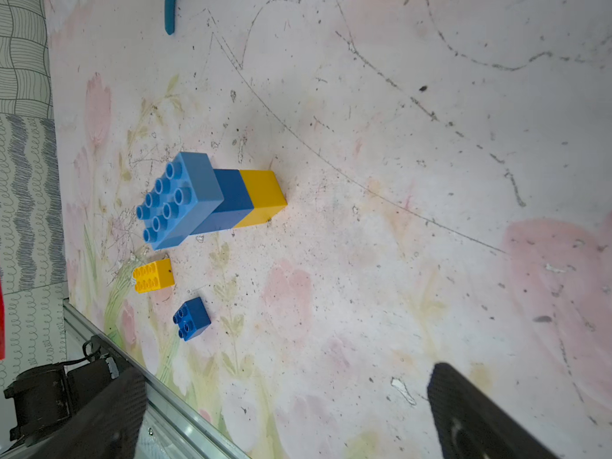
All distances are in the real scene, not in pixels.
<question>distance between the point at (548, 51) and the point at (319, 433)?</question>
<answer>Somewhere around 27.7 cm.</answer>
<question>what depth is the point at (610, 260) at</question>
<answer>The depth is 14.3 cm.</answer>
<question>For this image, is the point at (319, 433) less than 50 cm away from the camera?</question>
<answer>Yes</answer>
